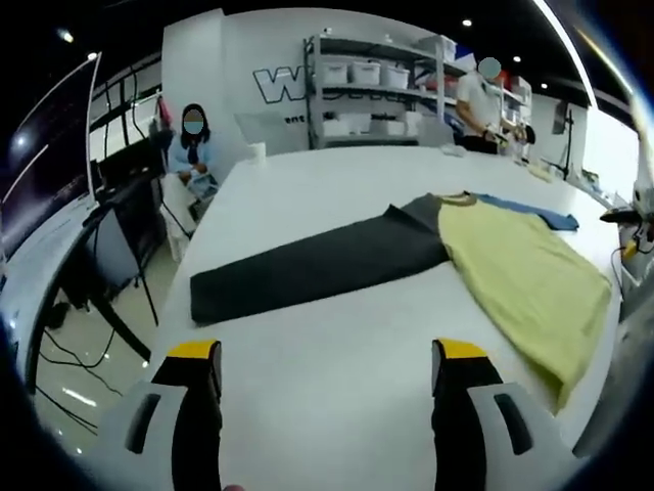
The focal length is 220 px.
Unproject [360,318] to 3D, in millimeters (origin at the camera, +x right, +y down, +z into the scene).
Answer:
(26, 66, 188)

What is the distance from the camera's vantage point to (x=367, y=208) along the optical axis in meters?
0.380

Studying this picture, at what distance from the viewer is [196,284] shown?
223 millimetres

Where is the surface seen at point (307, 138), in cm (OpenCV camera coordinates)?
(-29.3, -129.7, 241.1)

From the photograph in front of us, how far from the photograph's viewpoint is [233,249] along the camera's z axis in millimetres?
290

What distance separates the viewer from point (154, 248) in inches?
62.08

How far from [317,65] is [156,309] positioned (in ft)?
7.937

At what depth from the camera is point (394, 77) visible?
1.708 metres

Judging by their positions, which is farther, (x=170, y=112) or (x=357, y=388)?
(x=170, y=112)

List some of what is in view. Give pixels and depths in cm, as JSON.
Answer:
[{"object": "white table", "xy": [338, 358], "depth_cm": 15.5}]

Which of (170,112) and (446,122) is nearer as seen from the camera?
(170,112)

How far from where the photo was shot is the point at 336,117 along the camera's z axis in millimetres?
2198

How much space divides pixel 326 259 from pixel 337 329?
0.100 m

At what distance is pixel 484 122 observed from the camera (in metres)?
1.066

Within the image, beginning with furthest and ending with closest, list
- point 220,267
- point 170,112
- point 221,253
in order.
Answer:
point 170,112 → point 221,253 → point 220,267

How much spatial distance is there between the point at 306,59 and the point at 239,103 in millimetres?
940

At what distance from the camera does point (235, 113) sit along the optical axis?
6.382ft

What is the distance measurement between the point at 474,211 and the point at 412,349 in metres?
0.337
